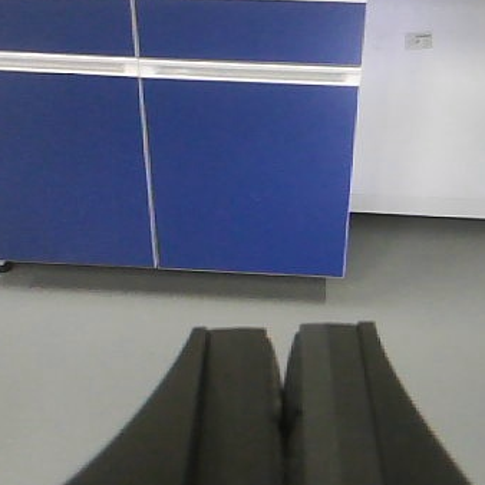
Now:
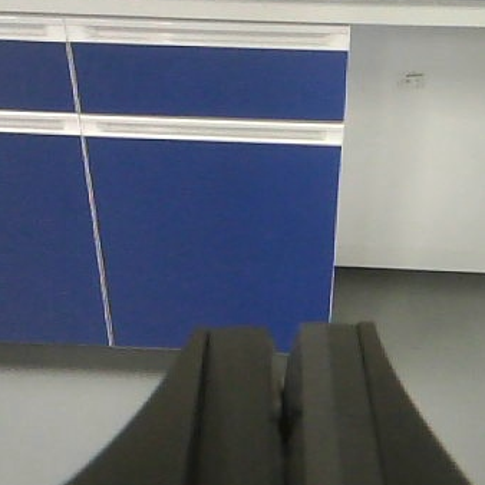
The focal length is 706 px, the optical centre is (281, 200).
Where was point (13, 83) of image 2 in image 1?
[83, 31]
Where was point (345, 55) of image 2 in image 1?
[364, 6]
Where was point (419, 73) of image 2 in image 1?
[427, 34]
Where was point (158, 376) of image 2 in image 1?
[195, 298]
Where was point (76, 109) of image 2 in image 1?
[136, 54]
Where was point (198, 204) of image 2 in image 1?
[236, 139]
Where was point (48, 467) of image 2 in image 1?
[105, 364]
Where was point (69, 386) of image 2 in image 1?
[119, 304]
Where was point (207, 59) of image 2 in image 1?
[247, 10]
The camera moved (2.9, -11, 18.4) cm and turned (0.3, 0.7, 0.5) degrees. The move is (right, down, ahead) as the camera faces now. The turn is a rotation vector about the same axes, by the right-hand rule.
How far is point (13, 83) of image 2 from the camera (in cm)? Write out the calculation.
Match in image 1: (83, 31)
Lens distortion: small
Corrected for the turn = (83, 31) rotated by (-0.3, -0.7, -0.5) degrees = (72, 36)
Parallax in x = 72 − 13 = 59 px
Pixels from centre = 72 − 281 = -209 px
Depth = (focal length × move right − pixels from centre × move ahead) / parallax = (706 × 2.9 − (-209) × 18.4) / 59 = (2047.4 − (-3845.6)) / 59 = 5893 / 59 = 99.9 cm
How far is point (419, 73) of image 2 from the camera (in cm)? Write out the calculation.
Match in image 1: (427, 34)
Lens distortion: small
Corrected for the turn = (427, 34) rotated by (-0.3, -0.7, -0.5) degrees = (416, 37)
Parallax in y = 37 − 73 = -36 px
Pixels from centre = 37 − 200 = -163 px
Depth = (focal length × move down − pixels from centre × move ahead) / parallax = (706 × (-11) − (-163) × 18.4) / (-36) = (-7766 − (-2999.2)) / (-36) = -4766.8 / (-36) = 132.4 cm
